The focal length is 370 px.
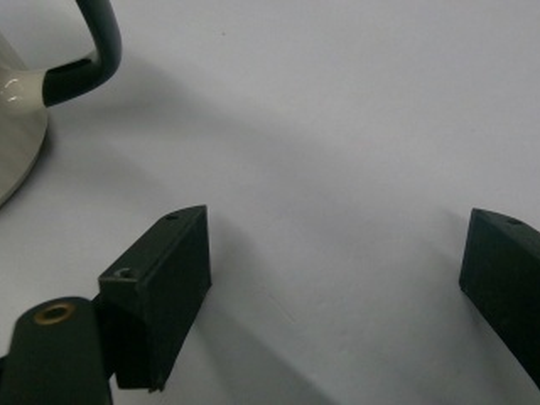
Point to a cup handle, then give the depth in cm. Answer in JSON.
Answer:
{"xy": [88, 58], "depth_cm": 10.5}

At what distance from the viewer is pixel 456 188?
0.114m

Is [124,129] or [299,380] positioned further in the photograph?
[124,129]

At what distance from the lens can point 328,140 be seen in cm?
12.6

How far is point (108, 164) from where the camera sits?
0.127m

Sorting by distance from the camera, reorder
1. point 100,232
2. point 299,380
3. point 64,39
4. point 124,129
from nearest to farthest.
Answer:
1. point 299,380
2. point 100,232
3. point 124,129
4. point 64,39

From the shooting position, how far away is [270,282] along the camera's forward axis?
10.3 centimetres

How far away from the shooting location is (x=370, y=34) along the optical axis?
15.4 centimetres

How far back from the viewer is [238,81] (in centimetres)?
14.4

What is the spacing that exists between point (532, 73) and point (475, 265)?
4.14 inches

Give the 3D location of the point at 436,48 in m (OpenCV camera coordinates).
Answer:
(0.069, -0.064, 0.147)

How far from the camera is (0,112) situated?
4.23 inches

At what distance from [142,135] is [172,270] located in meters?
0.077

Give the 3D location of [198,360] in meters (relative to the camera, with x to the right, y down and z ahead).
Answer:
(-0.018, 0.040, 0.094)

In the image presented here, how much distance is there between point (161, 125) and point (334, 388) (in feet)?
0.335

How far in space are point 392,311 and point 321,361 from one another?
0.076 ft

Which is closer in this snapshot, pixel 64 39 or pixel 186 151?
pixel 186 151

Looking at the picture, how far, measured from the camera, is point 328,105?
0.441 ft
